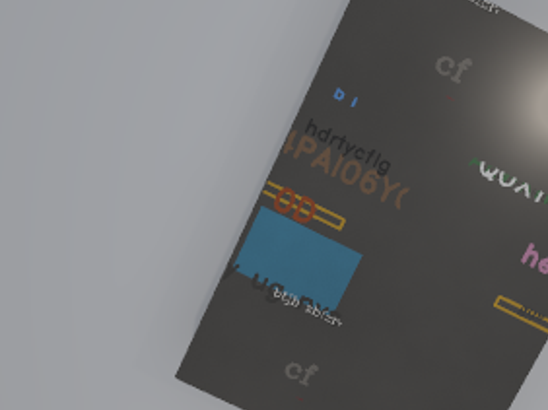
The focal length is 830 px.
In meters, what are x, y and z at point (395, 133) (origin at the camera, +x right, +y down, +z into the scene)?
(0.049, -0.029, 0.336)

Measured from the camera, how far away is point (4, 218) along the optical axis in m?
0.39

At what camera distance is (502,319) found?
1.112 feet

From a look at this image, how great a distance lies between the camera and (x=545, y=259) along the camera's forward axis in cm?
33.3

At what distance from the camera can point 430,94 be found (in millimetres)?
332

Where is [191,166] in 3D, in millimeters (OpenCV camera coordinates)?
(-35, -17, 377)

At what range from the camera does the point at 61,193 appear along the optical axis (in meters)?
0.39

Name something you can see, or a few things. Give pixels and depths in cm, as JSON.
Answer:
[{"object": "book", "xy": [422, 228], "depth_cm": 33.9}]

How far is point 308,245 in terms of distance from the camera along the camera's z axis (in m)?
0.35

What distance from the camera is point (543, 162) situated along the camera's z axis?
32.8cm

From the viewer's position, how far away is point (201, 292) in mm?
384
